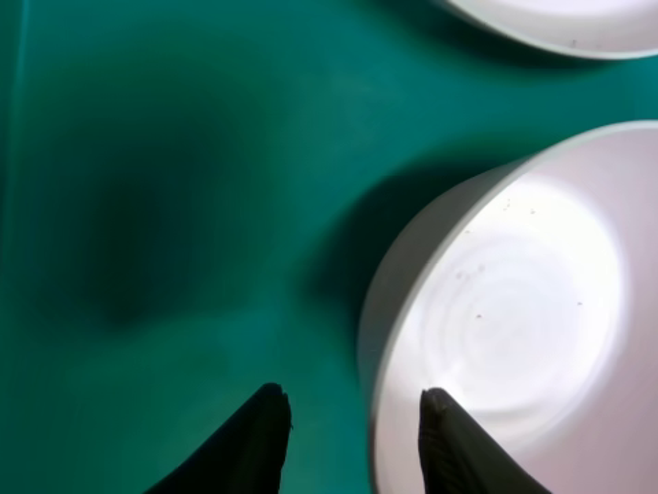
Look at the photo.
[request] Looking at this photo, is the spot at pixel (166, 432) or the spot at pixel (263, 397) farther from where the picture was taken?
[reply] spot at pixel (166, 432)
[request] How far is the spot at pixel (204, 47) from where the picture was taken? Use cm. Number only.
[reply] 10.8
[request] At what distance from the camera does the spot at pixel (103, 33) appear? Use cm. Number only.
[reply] 10.3
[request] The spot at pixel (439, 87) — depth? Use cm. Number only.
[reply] 12.2
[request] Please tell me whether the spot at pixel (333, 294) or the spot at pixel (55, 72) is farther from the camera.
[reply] spot at pixel (333, 294)
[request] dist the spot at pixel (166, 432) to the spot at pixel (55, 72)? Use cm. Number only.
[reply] 9.3
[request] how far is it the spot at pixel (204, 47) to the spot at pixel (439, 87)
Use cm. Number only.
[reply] 6.2
